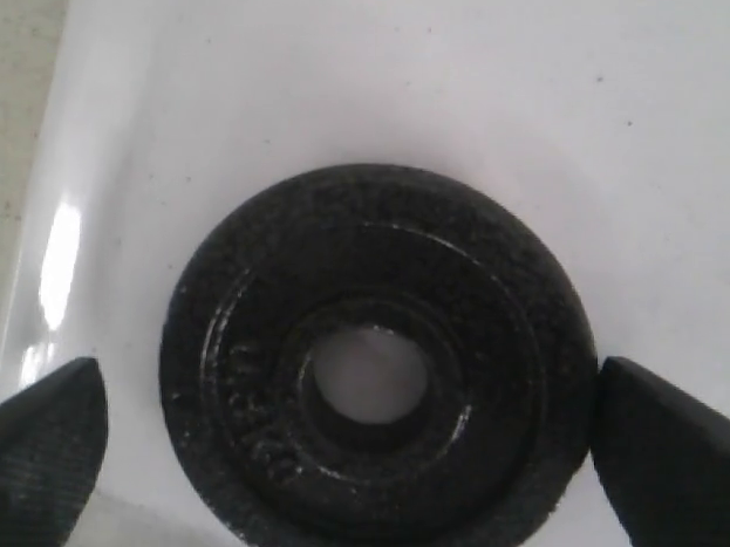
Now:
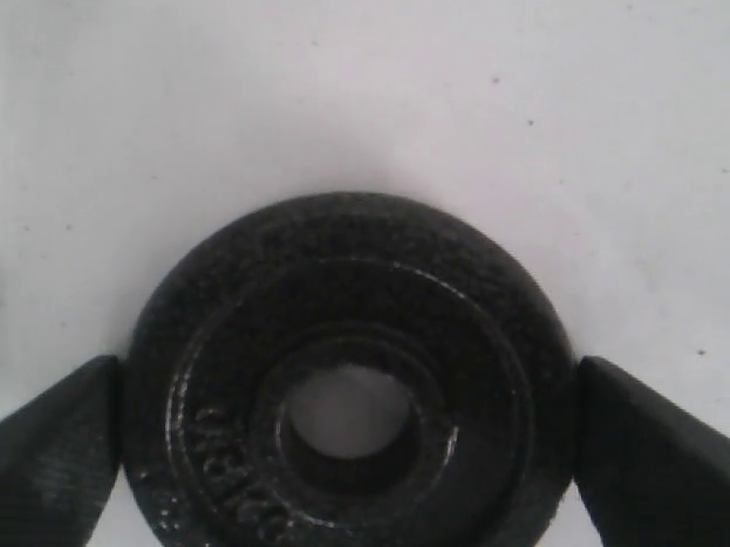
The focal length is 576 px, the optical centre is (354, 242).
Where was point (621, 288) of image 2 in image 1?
[710, 311]
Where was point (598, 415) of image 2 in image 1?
on the gripper
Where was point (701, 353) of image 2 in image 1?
out of view
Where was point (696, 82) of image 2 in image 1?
out of view
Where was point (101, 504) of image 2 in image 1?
on the gripper
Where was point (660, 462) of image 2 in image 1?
on the gripper
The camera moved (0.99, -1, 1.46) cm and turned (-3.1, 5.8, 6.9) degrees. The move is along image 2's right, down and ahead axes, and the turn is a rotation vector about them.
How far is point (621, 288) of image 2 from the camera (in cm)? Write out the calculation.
Same point in image 1: (710, 311)
Lens distortion: small
With the camera's turn undone = (710, 311) rotated by (3.1, -5.8, -6.9) degrees = (637, 239)
Parallax in y = 239 - 288 = -49 px
Pixels from centre = 239 - 242 = -3 px
Depth = (focal length × move down - pixels from centre × move ahead) / parallax = (576 × (-1) - (-3) × 1.46) / (-49) = (-576 - (-4.38)) / (-49) = -571.62 / (-49) = 11.7 cm
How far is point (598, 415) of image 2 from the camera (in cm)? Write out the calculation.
Same point in image 1: it moves with the camera, so can't triangulate
Estimated depth ≈ 10.5 cm
